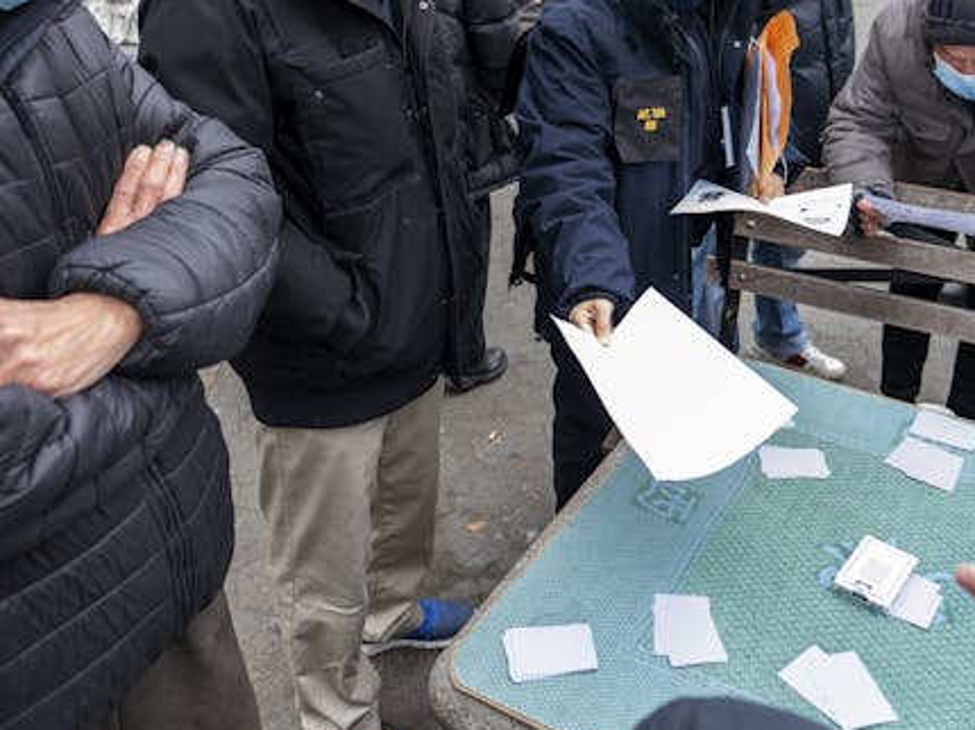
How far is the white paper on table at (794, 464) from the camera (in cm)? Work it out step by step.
Edges: (759, 462), (828, 462)
Actual size ≈ 14.7 cm
Apparent size = 828 - 759 = 69 px
Focal length ≈ 990 px
Distance from the camera = focal length * actual size / apparent size = 990 * 14.7 / 69 = 210.9 cm
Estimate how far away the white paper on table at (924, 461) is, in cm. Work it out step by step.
Edges: (890, 451), (960, 476)
Actual size ≈ 15.7 cm
Apparent size = sqrt((960 - 890)^2 + (476 - 451)^2) = 74 px
Distance from the camera = focal length * actual size / apparent size = 990 * 15.7 / 74 = 210.0 cm
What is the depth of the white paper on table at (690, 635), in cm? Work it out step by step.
Edges: (652, 646), (724, 646)
Actual size ≈ 12.3 cm
Apparent size = 724 - 652 = 72 px
Distance from the camera = focal length * actual size / apparent size = 990 * 12.3 / 72 = 169.1 cm
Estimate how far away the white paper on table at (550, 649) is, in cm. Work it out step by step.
Edges: (505, 657), (594, 642)
Actual size ≈ 15.1 cm
Apparent size = sqrt((594 - 505)^2 + (657 - 642)^2) = 90 px
Distance from the camera = focal length * actual size / apparent size = 990 * 15.1 / 90 = 166.1 cm
